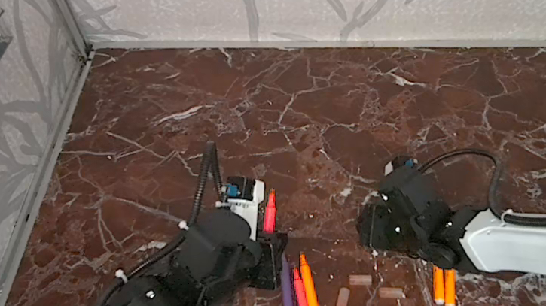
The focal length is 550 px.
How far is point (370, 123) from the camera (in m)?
1.103
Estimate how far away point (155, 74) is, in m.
1.194
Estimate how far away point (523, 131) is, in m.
1.094
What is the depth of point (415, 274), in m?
0.909
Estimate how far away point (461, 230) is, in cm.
66.9
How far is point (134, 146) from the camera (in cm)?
106.8
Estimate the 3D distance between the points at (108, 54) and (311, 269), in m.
0.674
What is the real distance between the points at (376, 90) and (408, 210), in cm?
44.5
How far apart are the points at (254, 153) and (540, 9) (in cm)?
69.7
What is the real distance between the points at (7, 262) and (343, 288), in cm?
58.8
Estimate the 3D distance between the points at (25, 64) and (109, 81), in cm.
16.4
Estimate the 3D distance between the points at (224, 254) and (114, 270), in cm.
39.2
